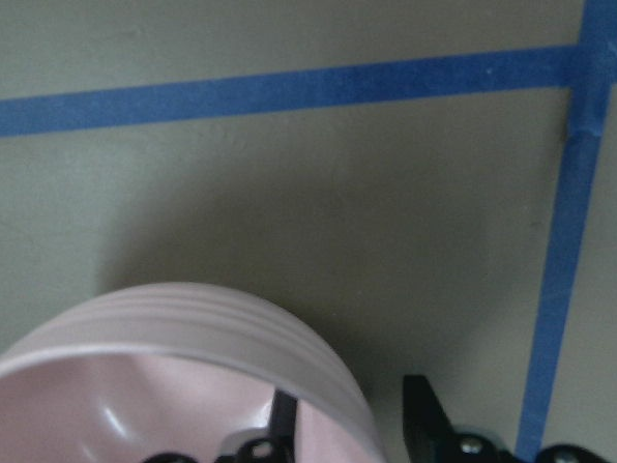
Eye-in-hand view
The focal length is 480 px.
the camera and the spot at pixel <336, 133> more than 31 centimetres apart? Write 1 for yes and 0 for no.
0

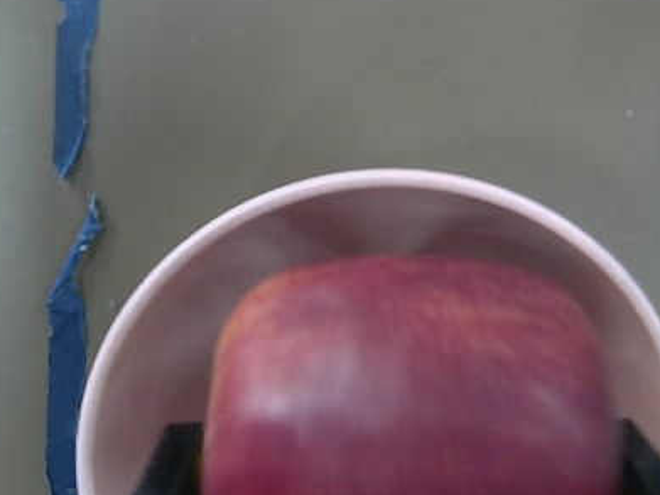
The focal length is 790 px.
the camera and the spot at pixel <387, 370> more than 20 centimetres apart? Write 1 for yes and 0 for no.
0

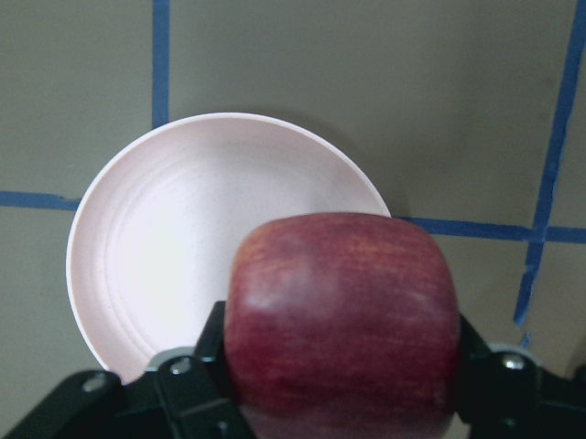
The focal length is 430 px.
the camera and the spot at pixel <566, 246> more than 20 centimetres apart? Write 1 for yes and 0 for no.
1

